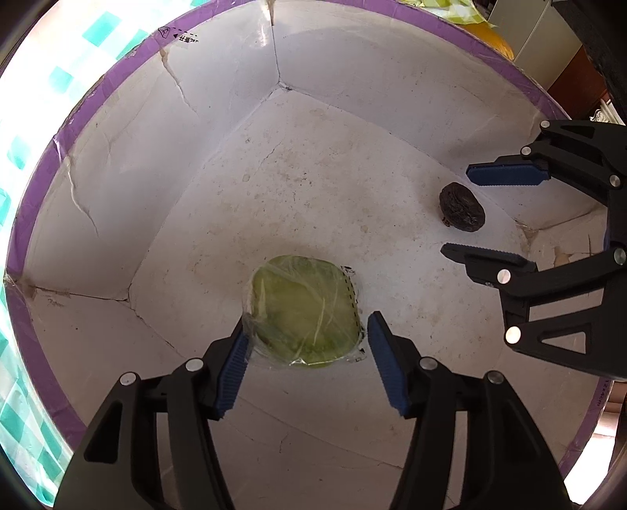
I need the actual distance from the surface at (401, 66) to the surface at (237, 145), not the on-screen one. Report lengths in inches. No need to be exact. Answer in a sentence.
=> The estimated distance from the surface at (237, 145) to the surface at (401, 66) is 6 inches.
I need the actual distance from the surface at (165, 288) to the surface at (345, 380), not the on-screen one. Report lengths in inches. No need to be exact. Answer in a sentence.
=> The estimated distance from the surface at (345, 380) to the surface at (165, 288) is 6 inches.
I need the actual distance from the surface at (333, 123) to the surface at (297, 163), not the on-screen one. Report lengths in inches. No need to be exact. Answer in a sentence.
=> The estimated distance from the surface at (297, 163) to the surface at (333, 123) is 2 inches.
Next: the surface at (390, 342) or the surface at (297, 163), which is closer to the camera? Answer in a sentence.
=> Between the surface at (390, 342) and the surface at (297, 163), the one closer to the camera is the surface at (390, 342).
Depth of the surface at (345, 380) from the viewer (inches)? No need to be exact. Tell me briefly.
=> The surface at (345, 380) is at a depth of 6 inches.
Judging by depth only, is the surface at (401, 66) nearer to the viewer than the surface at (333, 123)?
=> Yes.
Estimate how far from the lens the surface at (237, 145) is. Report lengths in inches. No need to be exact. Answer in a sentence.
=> The camera's distance to the surface at (237, 145) comes out to 7 inches.
